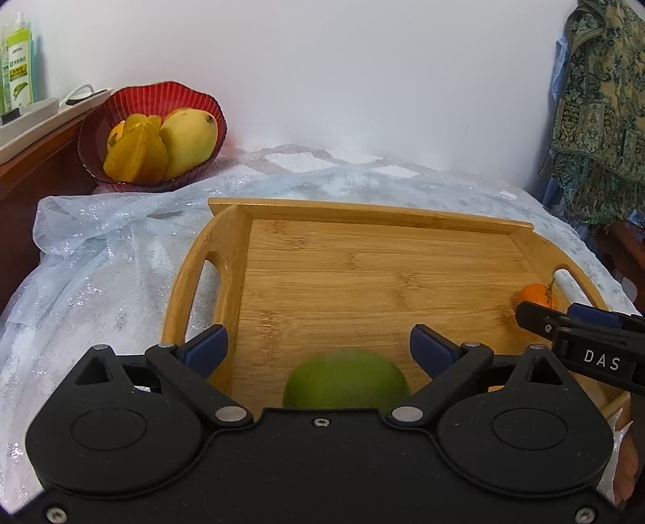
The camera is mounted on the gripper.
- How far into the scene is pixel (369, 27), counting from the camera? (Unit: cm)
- 40.3 centimeters
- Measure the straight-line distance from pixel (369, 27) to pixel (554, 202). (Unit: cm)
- 57.1 centimeters
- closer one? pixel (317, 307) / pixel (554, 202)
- pixel (317, 307)
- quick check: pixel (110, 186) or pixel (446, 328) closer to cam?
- pixel (446, 328)
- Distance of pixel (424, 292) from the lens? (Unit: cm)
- 23.0 centimeters
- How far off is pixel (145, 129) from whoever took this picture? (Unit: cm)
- 25.7 centimeters
